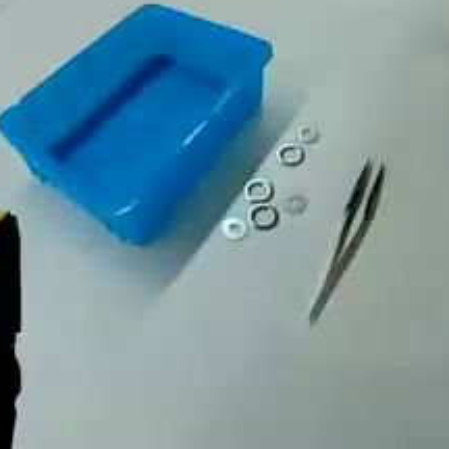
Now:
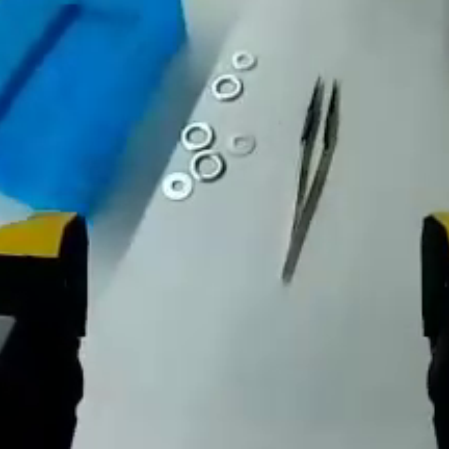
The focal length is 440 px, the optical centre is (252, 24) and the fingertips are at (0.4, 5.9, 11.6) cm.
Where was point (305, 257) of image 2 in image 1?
[331, 305]
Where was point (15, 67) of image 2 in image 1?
[104, 99]
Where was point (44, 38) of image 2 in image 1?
[134, 80]
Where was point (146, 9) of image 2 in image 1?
[232, 76]
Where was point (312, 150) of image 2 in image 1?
[354, 218]
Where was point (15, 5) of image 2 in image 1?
[114, 46]
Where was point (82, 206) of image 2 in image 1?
[144, 231]
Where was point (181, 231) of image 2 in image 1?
[229, 270]
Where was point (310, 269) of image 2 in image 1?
[335, 317]
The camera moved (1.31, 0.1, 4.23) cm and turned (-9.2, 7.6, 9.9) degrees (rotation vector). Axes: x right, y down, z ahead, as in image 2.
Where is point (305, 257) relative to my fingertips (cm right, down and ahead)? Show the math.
Match in image 1: (331, 305)
Lens distortion: too large to triangulate
Depth by eye ≈ 18.8 cm
Right of the camera ≈ 2.5 cm
Down from the camera ≈ 11.1 cm
From the fingertips = (right, down, depth) − fingertips = (2.5, 11.1, 18.8) − (0.4, 5.9, 11.6) = (2.1, 5.2, 7.2) cm
Would closing now pinch that exact spot? no
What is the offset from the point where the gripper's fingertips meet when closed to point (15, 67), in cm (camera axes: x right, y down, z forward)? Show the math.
Match in image 1: (104, 99)
Lens distortion: too large to triangulate
Depth by eye ≈ 27.4 cm
Right of the camera ≈ -16.5 cm
Down from the camera ≈ 3.0 cm
From the fingertips = (right, down, depth) − fingertips = (-16.5, 3.0, 27.4) − (0.4, 5.9, 11.6) = (-16.9, -2.9, 15.8) cm
Would closing now pinch that exact spot? no
